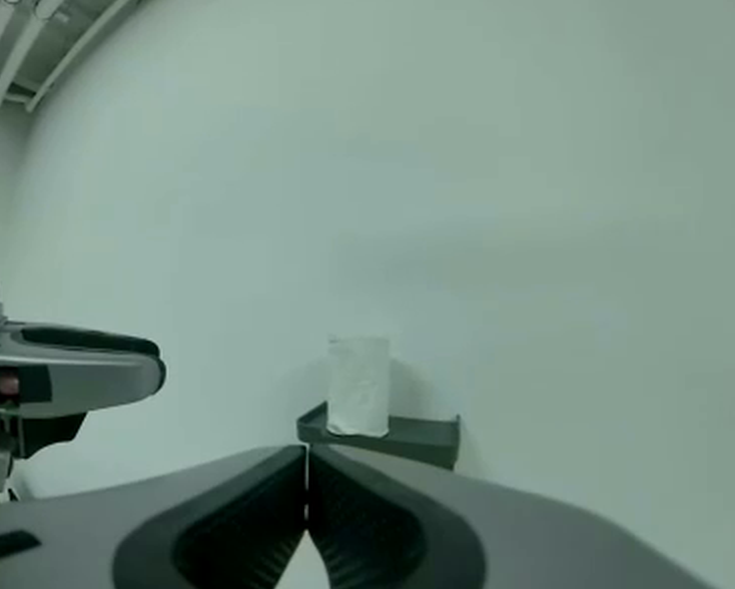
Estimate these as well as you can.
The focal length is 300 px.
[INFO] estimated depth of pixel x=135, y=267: 52.0 cm.
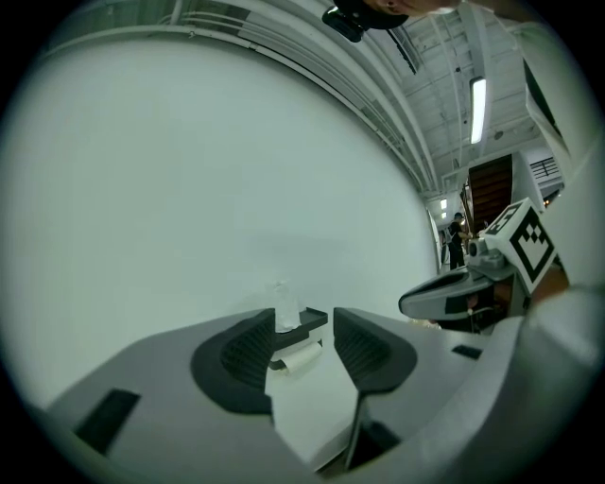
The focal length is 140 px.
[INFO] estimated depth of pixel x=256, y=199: 36.2 cm.
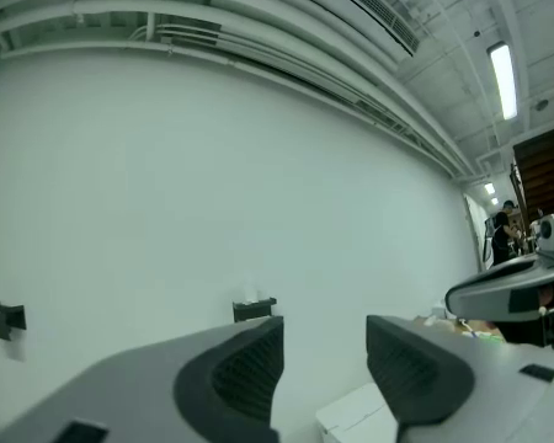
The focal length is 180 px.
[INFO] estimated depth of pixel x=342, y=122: 139.8 cm.
